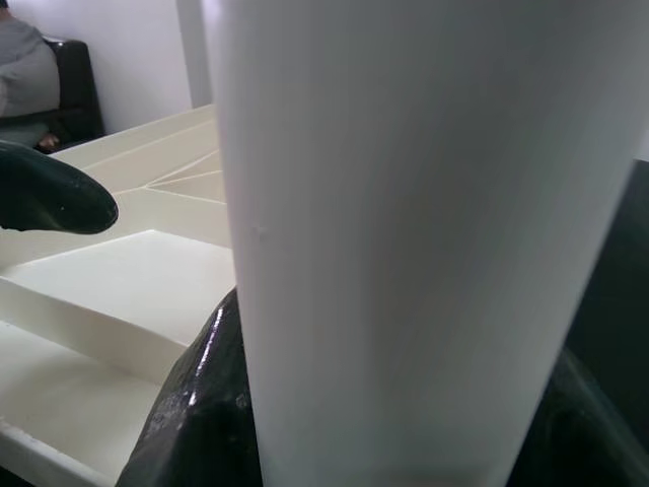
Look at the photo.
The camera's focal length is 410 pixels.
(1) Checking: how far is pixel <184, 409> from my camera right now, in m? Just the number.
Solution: 0.056
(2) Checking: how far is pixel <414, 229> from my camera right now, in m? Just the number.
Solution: 0.050
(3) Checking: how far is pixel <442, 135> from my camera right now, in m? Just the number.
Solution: 0.046
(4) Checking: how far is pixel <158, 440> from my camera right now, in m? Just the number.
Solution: 0.055
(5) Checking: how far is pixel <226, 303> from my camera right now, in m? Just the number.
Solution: 0.072
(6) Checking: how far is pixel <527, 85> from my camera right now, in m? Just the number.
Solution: 0.044
